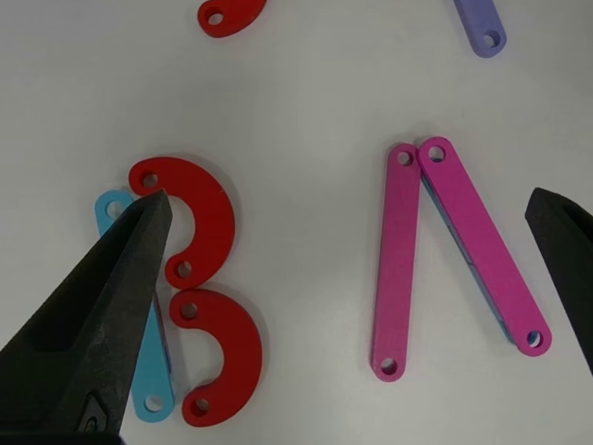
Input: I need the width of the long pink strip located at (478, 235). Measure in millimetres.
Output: 20
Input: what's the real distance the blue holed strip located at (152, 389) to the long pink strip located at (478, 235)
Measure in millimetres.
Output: 188
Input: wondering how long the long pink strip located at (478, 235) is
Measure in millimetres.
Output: 130
